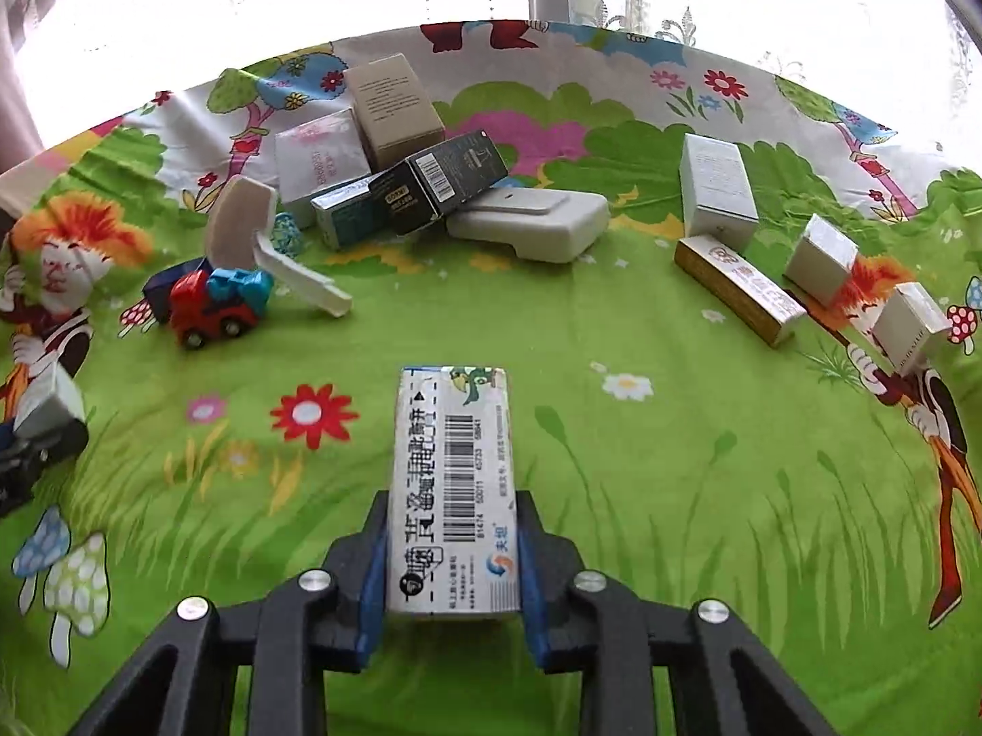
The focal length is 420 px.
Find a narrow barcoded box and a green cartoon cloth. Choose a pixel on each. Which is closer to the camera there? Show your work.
Narrow barcoded box: pixel (453, 560), depth ≈ 9.7 cm
Green cartoon cloth: pixel (800, 484), depth ≈ 11.8 cm
Comparison: 9.7 < 11.8
Closer: narrow barcoded box
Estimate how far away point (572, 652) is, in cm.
6.6
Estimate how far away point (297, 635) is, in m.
0.063
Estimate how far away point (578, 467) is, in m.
0.137
